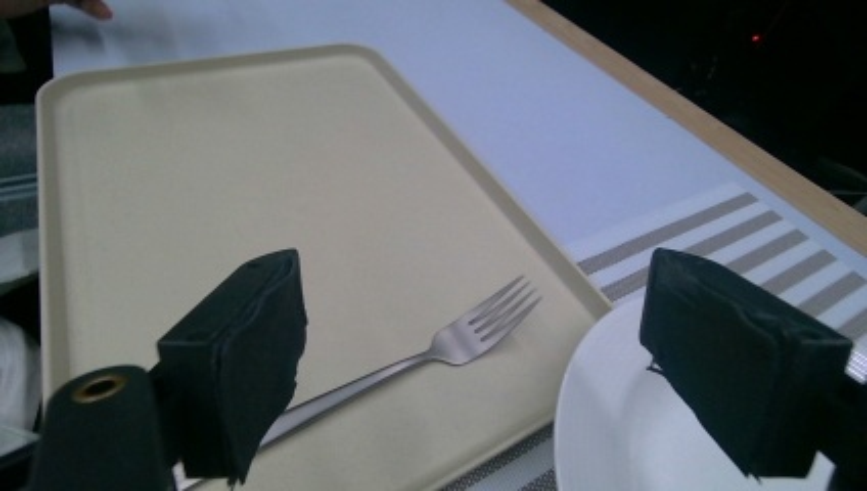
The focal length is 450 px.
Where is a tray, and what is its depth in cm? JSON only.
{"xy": [254, 154], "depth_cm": 32.1}
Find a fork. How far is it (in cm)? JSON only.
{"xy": [450, 346], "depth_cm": 23.7}
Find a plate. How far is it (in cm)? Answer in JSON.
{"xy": [632, 430], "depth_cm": 20.4}
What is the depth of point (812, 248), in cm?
33.6
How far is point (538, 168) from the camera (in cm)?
35.9
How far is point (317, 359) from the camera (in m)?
0.22
